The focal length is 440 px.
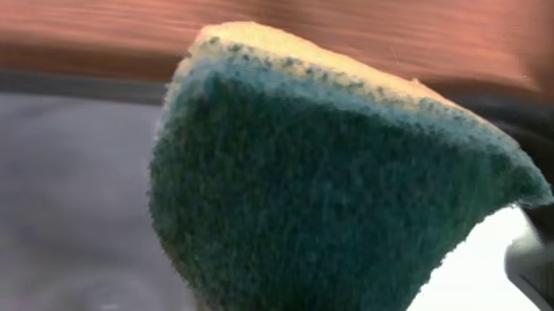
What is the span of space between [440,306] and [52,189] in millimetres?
269

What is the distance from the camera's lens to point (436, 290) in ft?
0.958

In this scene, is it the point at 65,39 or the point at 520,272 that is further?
the point at 65,39

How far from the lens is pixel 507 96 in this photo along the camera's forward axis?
0.296 m

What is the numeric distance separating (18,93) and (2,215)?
78mm

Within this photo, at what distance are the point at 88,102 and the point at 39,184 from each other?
2.40 inches

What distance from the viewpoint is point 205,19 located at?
0.298m

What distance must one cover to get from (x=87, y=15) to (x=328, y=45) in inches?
6.21

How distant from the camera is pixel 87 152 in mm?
289

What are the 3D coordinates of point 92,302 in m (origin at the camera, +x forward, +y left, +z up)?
(0.286, 0.118, -0.095)

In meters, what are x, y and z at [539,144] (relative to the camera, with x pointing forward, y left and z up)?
(0.299, -0.186, 0.008)

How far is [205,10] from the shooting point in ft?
0.980

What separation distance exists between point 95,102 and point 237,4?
112mm

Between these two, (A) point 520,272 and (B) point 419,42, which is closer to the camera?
(A) point 520,272

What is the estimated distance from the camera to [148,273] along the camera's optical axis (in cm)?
28.8

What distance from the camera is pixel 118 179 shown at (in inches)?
11.39

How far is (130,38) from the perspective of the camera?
0.296 metres

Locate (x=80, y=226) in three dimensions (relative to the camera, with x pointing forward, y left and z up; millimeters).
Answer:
(287, 125, -46)

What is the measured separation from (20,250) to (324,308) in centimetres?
28.0

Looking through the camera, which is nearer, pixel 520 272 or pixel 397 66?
pixel 520 272

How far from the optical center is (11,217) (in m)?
0.286
